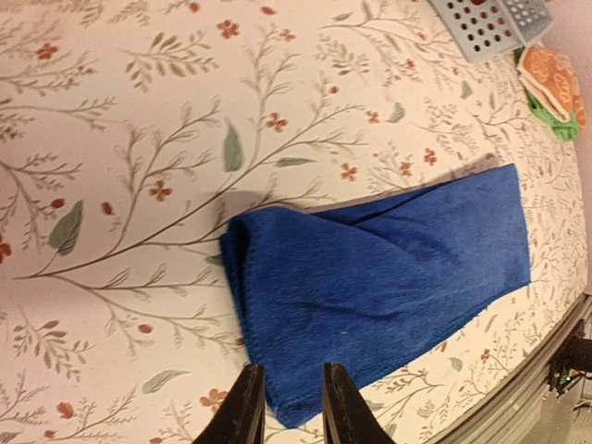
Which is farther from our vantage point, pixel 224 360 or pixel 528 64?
pixel 528 64

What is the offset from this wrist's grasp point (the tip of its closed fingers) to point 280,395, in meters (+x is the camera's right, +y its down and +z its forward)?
(-0.008, 0.062, 0.087)

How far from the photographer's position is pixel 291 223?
18.9 cm

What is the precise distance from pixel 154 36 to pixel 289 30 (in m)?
0.101

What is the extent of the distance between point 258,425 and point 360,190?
17.7 cm

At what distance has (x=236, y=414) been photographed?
0.210 ft

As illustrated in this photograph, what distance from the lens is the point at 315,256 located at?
7.70 inches

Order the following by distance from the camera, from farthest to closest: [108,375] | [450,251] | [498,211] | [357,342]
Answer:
1. [498,211]
2. [450,251]
3. [357,342]
4. [108,375]

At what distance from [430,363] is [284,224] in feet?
0.623

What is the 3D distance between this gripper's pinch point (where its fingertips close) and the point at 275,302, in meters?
0.093

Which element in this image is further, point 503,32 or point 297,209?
point 503,32

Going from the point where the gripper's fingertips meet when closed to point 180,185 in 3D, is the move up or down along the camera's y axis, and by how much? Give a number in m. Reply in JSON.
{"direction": "up", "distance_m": 0.070}

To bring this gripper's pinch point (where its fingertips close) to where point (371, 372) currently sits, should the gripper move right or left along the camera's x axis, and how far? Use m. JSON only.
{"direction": "right", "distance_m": 0.057}

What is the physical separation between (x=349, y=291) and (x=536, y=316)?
1.152 ft

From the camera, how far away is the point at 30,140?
0.138 meters

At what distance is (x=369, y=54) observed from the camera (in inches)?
9.56

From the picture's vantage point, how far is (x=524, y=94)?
37.9 centimetres

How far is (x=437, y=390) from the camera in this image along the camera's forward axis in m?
0.248

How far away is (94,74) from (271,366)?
0.213 m

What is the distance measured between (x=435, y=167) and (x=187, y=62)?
220 millimetres

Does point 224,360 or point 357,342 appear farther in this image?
point 357,342

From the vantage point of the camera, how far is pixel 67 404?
133mm

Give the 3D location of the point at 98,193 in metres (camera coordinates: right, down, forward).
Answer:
(-0.110, -0.013, 0.155)

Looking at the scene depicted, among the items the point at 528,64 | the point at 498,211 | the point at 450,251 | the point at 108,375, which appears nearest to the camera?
the point at 108,375

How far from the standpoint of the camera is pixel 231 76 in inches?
7.56

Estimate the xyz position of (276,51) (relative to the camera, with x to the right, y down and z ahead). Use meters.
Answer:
(-0.012, -0.120, 0.207)

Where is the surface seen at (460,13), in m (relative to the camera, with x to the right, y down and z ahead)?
(0.191, -0.233, 0.274)
